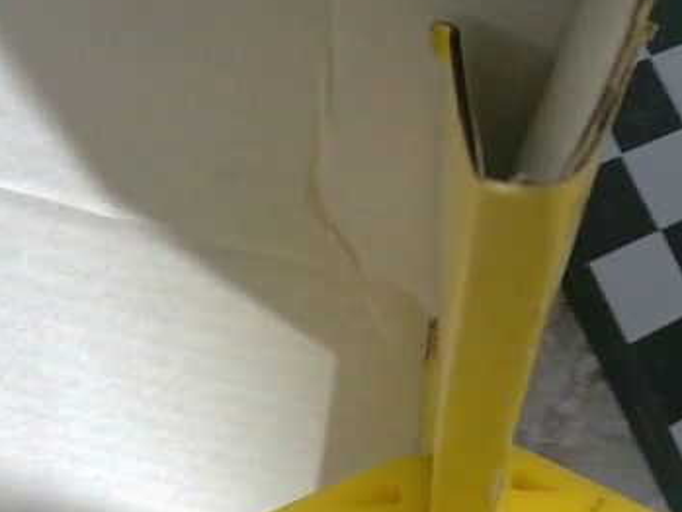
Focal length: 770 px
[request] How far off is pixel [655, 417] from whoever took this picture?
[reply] 32.5 centimeters
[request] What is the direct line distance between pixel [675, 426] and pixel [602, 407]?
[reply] 4.4 centimeters
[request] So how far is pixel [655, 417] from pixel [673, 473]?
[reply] 3.3 centimeters
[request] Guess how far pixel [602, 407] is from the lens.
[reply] 36.3 centimeters
